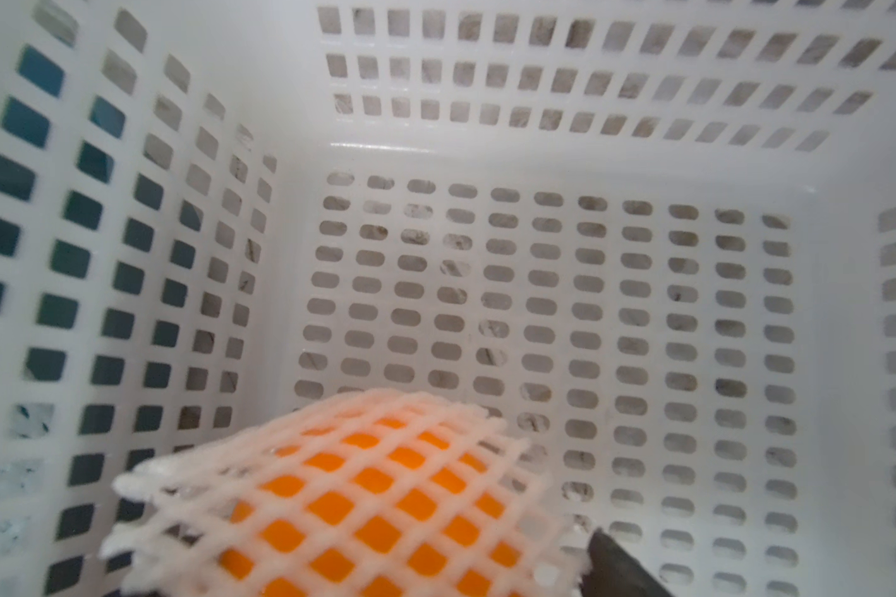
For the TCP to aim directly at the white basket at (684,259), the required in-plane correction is ten centimetres to the right and four centimetres up.
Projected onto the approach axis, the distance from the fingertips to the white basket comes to eight centimetres.
